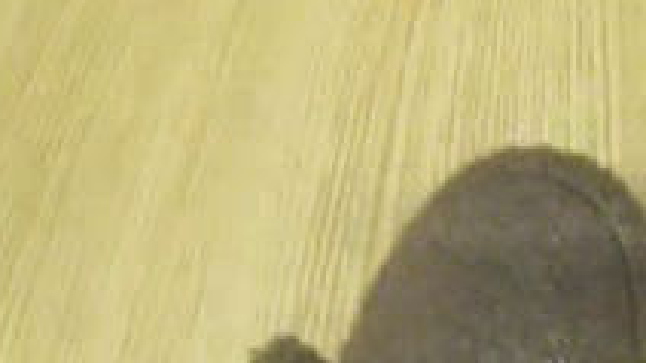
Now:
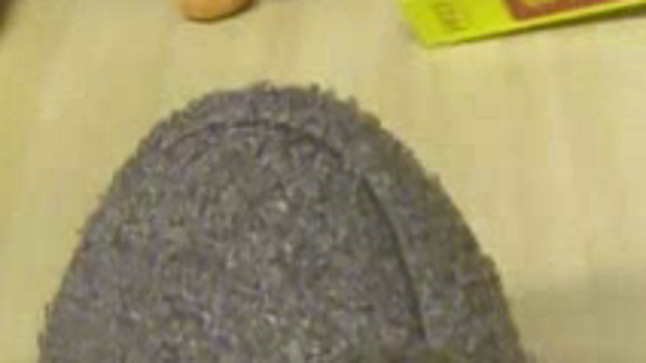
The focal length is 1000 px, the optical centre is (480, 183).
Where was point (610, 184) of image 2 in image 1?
out of view
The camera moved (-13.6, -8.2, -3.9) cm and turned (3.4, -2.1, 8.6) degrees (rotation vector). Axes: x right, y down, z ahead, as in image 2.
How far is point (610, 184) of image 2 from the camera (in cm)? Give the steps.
In image 1: out of view, so can't triangulate
Depth by eye ~ 43.9 cm
